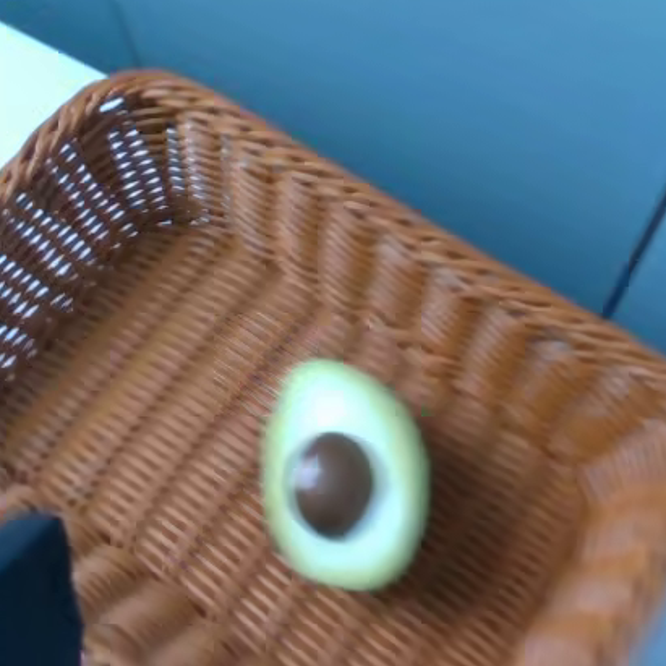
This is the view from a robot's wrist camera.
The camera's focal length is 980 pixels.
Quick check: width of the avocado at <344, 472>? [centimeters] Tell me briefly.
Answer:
Side to side, the width of the avocado at <344, 472> is about 6.6 centimeters.
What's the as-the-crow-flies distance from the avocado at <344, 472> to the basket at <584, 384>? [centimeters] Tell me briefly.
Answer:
The distance from the avocado at <344, 472> to the basket at <584, 384> is 10.3 centimeters.
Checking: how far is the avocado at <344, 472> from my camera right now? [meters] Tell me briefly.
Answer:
Relative to the camera, the avocado at <344, 472> sits at a depth of 0.361 meters.
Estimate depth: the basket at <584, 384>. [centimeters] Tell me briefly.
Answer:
Measured from the camera, the basket at <584, 384> is 39.4 centimeters away.
